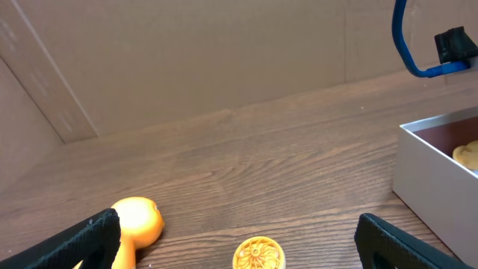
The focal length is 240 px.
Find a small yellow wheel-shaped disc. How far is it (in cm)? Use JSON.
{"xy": [259, 255], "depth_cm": 23.5}
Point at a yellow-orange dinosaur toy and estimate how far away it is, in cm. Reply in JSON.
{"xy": [135, 220], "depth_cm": 27.8}
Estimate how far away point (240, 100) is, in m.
0.60
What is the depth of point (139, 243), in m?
0.28
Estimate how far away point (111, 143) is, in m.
0.60
